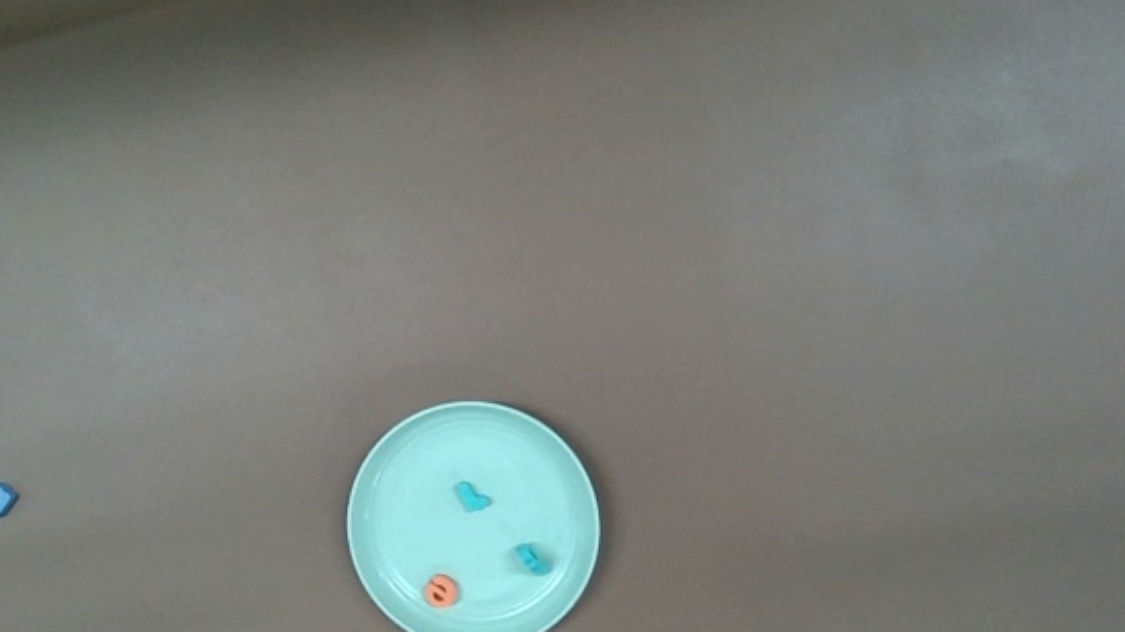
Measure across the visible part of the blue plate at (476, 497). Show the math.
Actual size ≈ 19.8 cm
Opposite edges: (348, 525), (599, 525)
Size in the image = 599 − 348 = 251 px
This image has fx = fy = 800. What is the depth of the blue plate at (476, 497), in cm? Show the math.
Depth = focal length × actual size / size in the image = 800 × 19.8 / 251 = 63.1 cm
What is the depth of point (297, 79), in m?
0.62
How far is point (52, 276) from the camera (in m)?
0.66
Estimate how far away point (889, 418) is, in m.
0.60
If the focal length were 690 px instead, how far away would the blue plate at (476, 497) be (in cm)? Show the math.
Depth = focal length × actual size / size in the image = 690 × 19.8 / 251 = 54.4 cm
